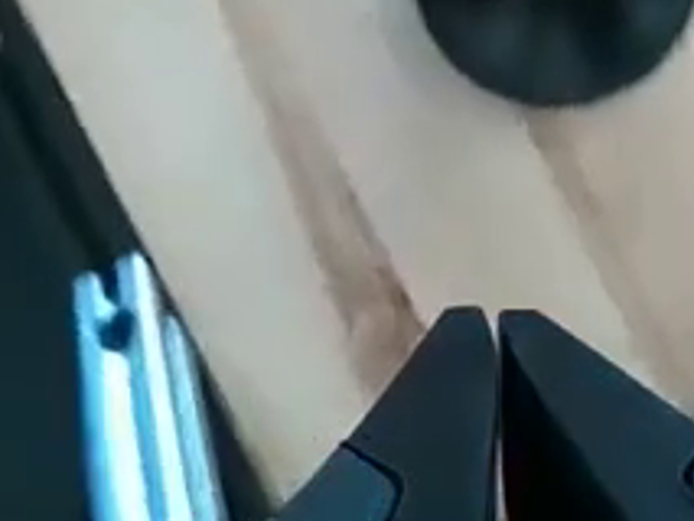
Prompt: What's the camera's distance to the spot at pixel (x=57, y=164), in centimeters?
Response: 25.5

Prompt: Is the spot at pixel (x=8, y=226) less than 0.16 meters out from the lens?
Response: No.

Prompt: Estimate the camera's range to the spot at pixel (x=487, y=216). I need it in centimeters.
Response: 24.9

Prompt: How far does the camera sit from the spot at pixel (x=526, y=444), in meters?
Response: 0.090

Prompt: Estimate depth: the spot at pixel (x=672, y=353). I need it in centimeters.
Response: 25.0

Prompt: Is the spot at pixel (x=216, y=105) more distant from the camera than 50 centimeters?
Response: No.

